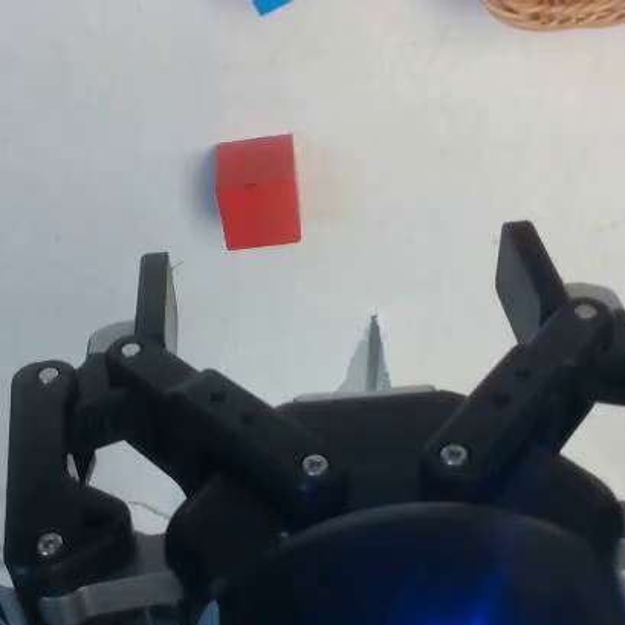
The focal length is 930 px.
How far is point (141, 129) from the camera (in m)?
0.59
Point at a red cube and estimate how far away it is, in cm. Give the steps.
Pixel: (255, 168)
Opposite edges: (251, 139), (262, 244)
Size in pixels = √((262 − 251)² + (244 − 139)²) = 106 px
Physical size ≈ 6.6 cm
Distance from the camera = focal length × physical size / size in pixels = 930 × 6.6 / 106 = 57.9 cm
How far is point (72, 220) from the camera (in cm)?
64.6
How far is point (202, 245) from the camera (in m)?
0.66
